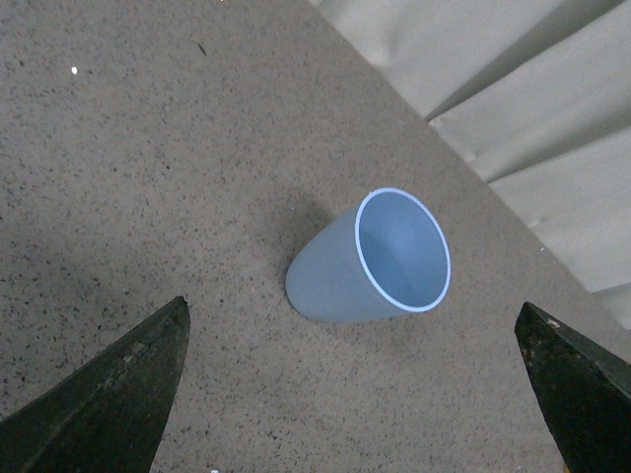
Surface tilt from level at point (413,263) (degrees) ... 87 degrees
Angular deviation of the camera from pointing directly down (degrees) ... 41 degrees
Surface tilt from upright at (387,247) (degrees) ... 8 degrees
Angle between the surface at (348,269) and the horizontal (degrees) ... 84 degrees
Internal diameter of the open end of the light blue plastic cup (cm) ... 7.5 centimetres
